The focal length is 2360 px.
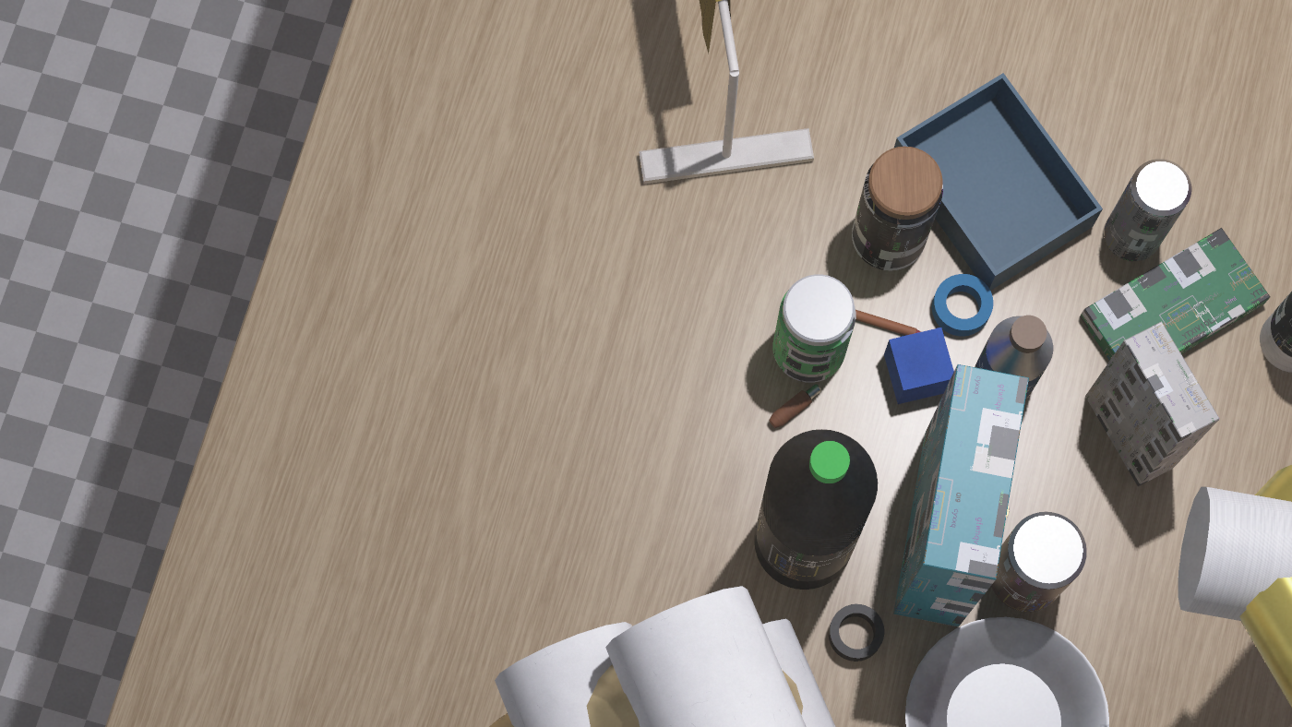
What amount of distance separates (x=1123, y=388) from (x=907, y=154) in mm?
274

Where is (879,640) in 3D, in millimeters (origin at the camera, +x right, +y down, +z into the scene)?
(204, 242, 2063)

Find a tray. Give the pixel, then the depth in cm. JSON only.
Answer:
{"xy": [1002, 182], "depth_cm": 219.6}

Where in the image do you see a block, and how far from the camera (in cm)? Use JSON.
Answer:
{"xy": [918, 364], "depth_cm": 210.1}

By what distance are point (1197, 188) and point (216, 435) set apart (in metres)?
0.931

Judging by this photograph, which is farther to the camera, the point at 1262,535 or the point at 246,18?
the point at 246,18

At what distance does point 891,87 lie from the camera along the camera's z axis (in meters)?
2.225

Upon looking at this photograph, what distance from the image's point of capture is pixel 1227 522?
1698 mm

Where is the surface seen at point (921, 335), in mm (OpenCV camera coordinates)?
(246, -25, 2108)

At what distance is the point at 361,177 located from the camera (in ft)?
7.216

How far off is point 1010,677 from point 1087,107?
0.545 meters

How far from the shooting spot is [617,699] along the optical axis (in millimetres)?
1639

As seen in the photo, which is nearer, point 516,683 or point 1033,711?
point 516,683

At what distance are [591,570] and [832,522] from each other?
0.315 metres

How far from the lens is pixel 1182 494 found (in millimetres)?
2118

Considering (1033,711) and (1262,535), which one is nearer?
(1262,535)

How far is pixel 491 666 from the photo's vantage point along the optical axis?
6.810 feet

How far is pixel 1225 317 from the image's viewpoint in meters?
2.137

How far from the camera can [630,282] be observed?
7.126 feet
